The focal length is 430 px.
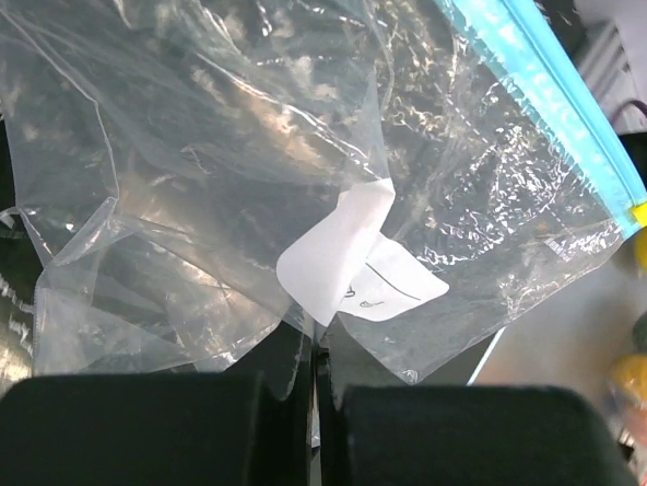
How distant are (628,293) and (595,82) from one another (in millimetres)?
330

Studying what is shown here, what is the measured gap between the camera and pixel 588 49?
583 millimetres

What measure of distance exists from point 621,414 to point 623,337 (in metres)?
0.118

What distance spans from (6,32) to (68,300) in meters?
0.158

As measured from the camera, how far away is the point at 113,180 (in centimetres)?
26.5

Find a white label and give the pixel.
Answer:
(353, 268)

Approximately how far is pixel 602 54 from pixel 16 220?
717 mm

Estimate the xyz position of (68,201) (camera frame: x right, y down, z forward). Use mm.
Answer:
(-158, -25, 261)

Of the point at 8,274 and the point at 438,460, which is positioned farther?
the point at 8,274

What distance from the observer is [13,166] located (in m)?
0.247

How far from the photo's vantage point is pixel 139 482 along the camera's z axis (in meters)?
0.029

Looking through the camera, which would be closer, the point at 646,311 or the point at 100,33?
the point at 100,33

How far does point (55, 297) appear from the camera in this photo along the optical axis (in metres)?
0.258

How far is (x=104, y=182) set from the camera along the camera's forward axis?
10.44 inches

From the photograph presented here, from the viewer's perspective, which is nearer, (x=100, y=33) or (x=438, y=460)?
(x=438, y=460)

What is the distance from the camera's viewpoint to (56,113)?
0.254m

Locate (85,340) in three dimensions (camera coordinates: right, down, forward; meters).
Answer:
(-0.148, 0.061, 0.261)

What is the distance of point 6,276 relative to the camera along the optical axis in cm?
24.7
